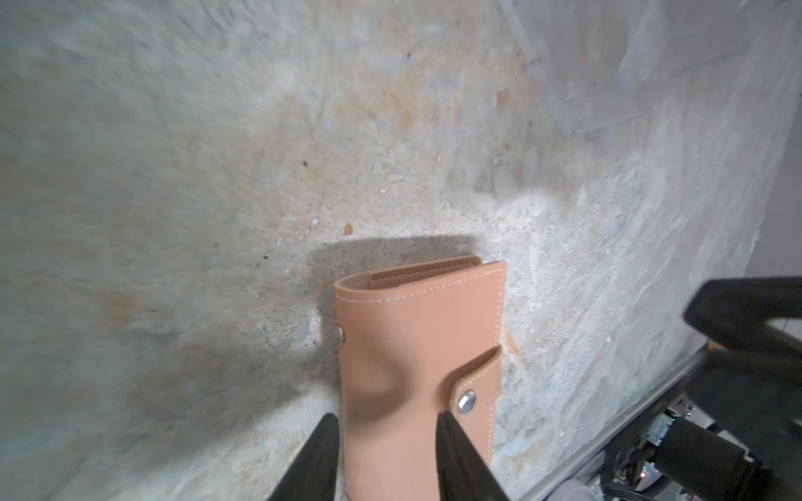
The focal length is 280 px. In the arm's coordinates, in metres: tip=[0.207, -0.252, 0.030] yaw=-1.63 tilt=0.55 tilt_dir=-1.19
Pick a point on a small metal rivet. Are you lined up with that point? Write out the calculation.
Small metal rivet: pixel (469, 397)
Where the gripper would land: (379, 420)
Gap right in the image ≈ 0.040 m
Gap up in the image ≈ -0.005 m (measured in the arm's xy plane; from this camera angle, the point appears above the landing spot)
Image right, in the arm's axes = (cos(yaw), sin(yaw)) = (cos(-1.63), sin(-1.63)) = (-0.059, -0.998)
Image up, in the arm's axes = (-sin(yaw), cos(yaw)) = (0.998, -0.059)
Move = gap right * image right + gap up * image up = 0.040 * (-0.059, -0.998) + (-0.005) * (0.998, -0.059) = (-0.007, -0.040) m
Goal = tip + move = (0.207, -0.252) + (-0.007, -0.040) = (0.200, -0.292) m
Distance to move = sqrt((-0.007)^2 + (-0.040)^2) = 0.041 m
Lined up (within 0.02 m)? 0.041 >= 0.02, so no
